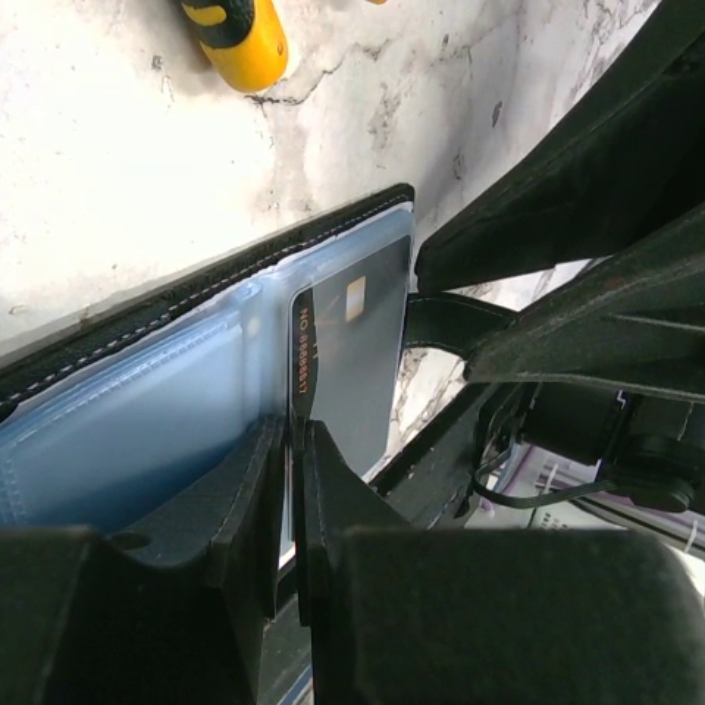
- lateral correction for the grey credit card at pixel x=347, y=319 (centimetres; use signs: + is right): 1.6
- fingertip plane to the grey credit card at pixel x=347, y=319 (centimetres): 2.9
